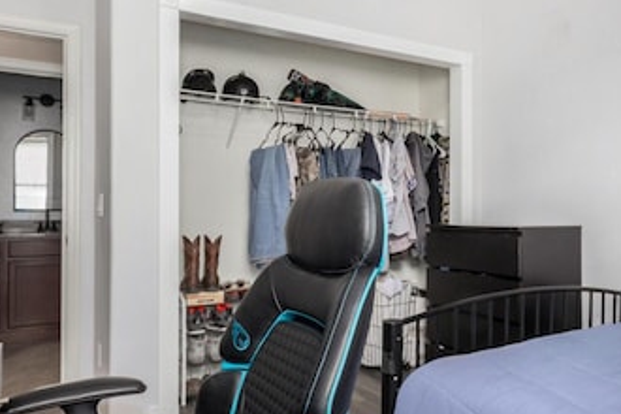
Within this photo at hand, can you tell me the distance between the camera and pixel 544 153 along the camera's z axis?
297 cm

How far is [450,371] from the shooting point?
1.77m

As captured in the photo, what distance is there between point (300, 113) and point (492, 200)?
56.8 inches

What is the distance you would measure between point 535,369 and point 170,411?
173cm

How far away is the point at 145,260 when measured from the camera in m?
2.67

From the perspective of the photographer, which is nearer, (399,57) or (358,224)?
(358,224)

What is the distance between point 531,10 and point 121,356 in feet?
9.19

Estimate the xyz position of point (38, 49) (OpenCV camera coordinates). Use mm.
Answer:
(-1765, -1061, 4015)

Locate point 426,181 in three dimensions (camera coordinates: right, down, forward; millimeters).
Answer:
(824, -182, 3821)

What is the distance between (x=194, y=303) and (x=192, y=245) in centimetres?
40

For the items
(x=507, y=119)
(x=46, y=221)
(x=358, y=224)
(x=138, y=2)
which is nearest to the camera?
(x=358, y=224)

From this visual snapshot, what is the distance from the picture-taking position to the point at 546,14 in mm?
2948

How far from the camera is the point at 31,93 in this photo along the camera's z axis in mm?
5518

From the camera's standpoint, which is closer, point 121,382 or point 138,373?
point 121,382

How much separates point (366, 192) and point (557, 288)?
5.32 feet

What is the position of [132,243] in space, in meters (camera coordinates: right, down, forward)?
(-0.76, 0.15, 2.65)

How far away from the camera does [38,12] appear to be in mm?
3073

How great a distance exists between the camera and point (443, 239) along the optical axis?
2994 millimetres

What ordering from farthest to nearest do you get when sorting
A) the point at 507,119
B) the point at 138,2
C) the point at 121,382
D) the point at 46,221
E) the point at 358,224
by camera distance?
the point at 46,221, the point at 507,119, the point at 138,2, the point at 121,382, the point at 358,224

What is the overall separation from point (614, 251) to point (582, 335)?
0.74 meters

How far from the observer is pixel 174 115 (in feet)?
8.81

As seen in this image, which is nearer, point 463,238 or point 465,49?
point 463,238

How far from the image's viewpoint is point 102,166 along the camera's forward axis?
282 centimetres
